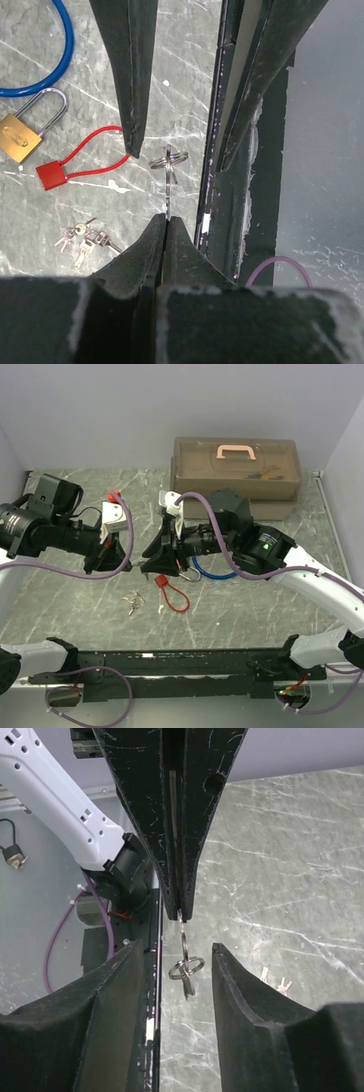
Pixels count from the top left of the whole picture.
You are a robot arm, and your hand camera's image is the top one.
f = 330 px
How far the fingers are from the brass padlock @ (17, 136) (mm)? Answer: Estimated at 373 mm.
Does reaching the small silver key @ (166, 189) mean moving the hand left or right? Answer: Looks like left.
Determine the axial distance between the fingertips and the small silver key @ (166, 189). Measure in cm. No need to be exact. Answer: 22 cm along the approach axis.
